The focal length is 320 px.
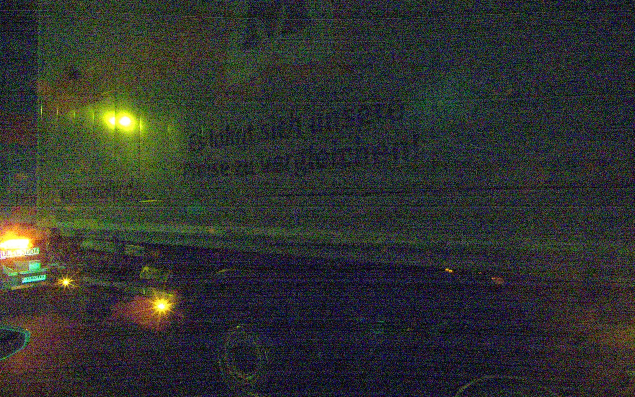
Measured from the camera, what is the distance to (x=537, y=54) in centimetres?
117

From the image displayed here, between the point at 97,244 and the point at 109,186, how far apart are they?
675 mm

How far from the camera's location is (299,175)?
5.88 ft

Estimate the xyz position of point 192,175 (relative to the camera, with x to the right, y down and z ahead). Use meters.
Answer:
(-0.87, -0.20, 2.26)

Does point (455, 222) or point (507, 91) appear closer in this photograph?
point (507, 91)

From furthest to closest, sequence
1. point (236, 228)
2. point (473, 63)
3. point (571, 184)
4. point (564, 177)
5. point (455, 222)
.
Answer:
1. point (236, 228)
2. point (455, 222)
3. point (473, 63)
4. point (564, 177)
5. point (571, 184)

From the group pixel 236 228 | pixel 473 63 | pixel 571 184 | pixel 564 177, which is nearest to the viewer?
pixel 571 184

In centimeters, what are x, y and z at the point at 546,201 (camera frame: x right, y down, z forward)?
(83, -1, 118)

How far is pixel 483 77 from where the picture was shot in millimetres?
1286

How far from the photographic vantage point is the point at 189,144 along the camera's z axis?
230 cm

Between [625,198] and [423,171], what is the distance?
66 cm

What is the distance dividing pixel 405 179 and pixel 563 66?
680 mm

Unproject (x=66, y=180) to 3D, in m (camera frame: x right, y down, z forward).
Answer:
(-2.67, -0.25, 3.46)

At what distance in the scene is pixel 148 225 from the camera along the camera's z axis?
2556 millimetres

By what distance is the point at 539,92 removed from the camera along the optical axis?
1296 millimetres

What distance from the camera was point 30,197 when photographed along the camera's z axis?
150 inches

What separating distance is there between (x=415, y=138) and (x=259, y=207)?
1.05 metres

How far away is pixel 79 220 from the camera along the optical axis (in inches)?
132

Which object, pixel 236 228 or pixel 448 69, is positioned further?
pixel 236 228

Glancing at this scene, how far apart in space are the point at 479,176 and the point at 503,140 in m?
0.19

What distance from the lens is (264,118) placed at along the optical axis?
6.65 feet

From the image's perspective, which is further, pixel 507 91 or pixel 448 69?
pixel 448 69

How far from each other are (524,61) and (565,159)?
1.30 feet
